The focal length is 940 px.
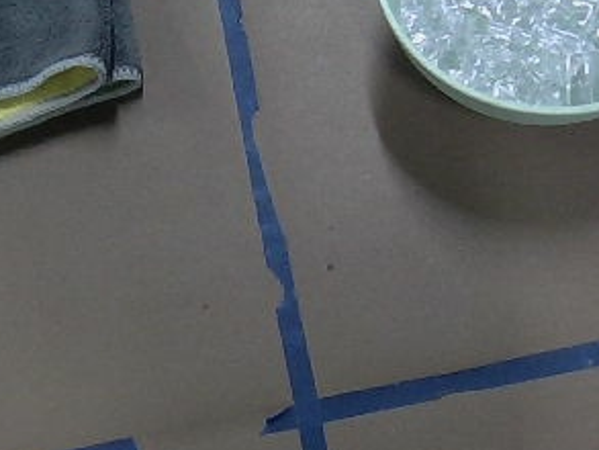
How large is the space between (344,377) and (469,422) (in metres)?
0.052

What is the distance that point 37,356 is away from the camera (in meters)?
0.394

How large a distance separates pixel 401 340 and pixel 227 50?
0.149 metres

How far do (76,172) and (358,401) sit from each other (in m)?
0.158

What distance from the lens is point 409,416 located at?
372 mm

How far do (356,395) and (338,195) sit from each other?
0.084 metres

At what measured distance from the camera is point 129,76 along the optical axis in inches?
16.16

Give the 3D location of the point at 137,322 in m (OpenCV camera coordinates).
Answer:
(-0.068, 0.041, 0.393)

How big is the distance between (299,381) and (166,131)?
12.4 cm

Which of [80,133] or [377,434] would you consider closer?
[377,434]

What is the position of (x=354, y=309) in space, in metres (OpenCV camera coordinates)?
(0.022, 0.035, 0.385)

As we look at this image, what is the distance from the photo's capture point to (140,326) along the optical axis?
393 mm

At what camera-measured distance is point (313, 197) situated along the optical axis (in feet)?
1.311

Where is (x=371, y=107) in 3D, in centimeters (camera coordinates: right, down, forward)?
(3.0, -5.0, 40.7)

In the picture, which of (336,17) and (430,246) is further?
(336,17)

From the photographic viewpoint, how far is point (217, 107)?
1.360ft

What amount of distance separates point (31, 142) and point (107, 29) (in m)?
0.060

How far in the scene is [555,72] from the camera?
36.4cm

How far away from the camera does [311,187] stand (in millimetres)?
401

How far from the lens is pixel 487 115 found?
0.365 metres
